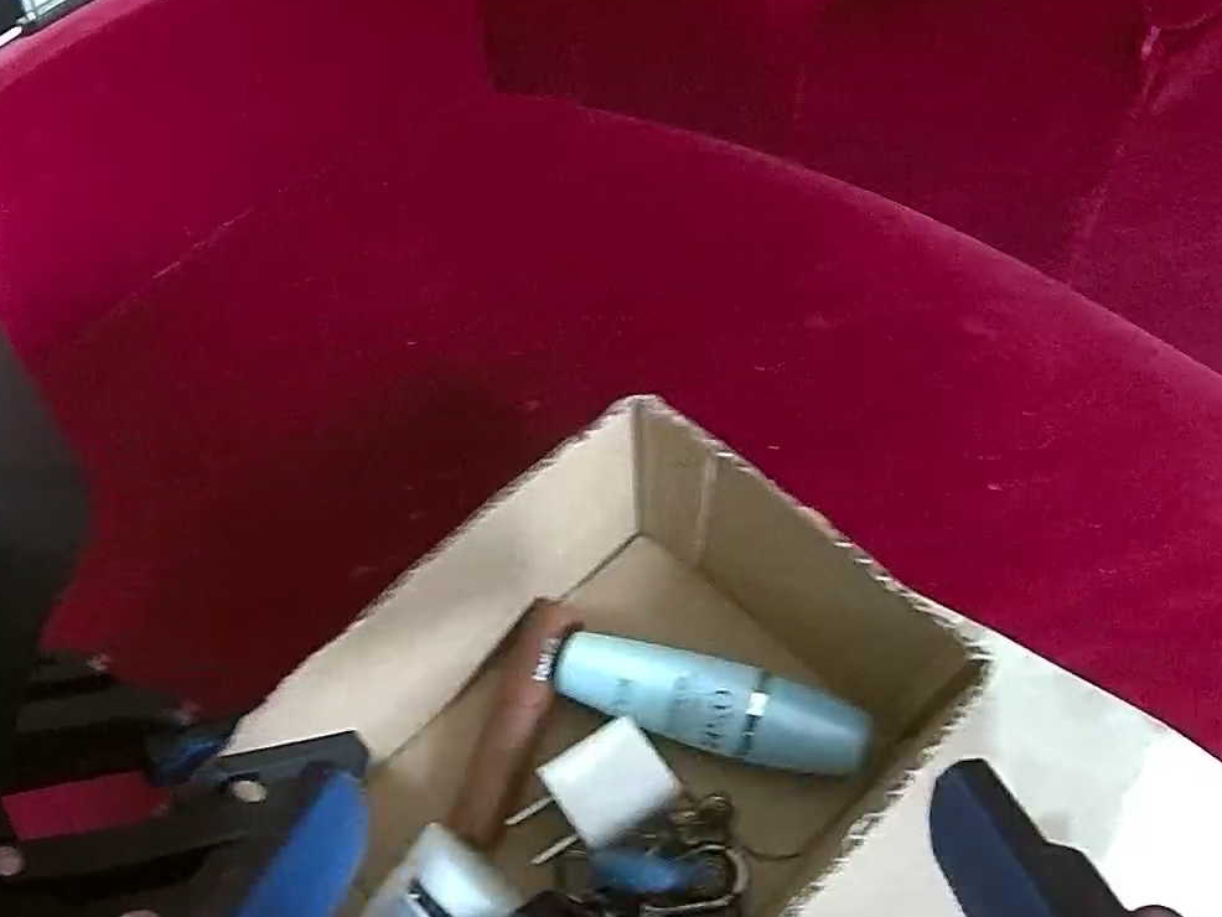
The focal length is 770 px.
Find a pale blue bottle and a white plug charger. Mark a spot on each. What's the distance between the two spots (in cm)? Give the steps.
Pale blue bottle: pixel (716, 703), depth ~ 19.8 cm
White plug charger: pixel (610, 776), depth ~ 19.2 cm
Difference across the image ~ 3.3 cm
Depth difference = 19.8 - 19.2 = 0.6 cm
Total distance = sqrt(difference across the image**2 + depth difference**2) = sqrt(3.3**2 + 0.6**2) = 3.4 cm
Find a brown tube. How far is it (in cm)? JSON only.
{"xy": [513, 740], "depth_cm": 20.8}
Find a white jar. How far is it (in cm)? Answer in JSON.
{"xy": [434, 911], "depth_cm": 16.7}
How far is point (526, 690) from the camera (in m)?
0.213
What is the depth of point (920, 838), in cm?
20.5
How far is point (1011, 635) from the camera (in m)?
0.235
